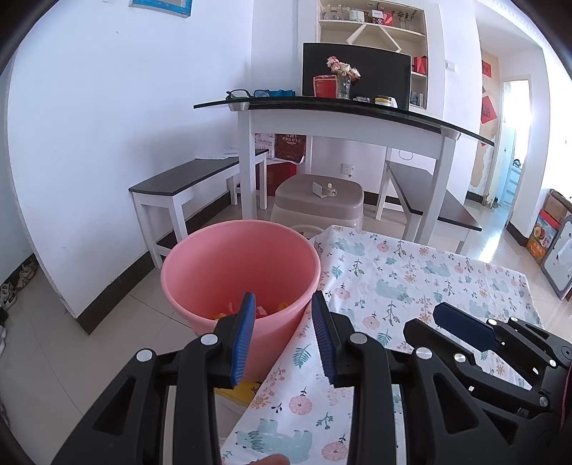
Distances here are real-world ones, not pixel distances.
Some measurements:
The distance of the point at (222, 72) from the point at (162, 128) is about 69.0 cm.
The point at (317, 376) lies at roughly 19.6 cm from the camera.
From where the picture was taken, the point at (258, 234) is about 38.5 cm away.
The real-world distance between the point at (352, 329) and the point at (317, 376) is approximately 14.9 cm.
From where the picture was taken, the point at (190, 100) is about 99.1 cm away.
From the viewpoint of this photo, the point at (352, 329) is 8.6 cm away.
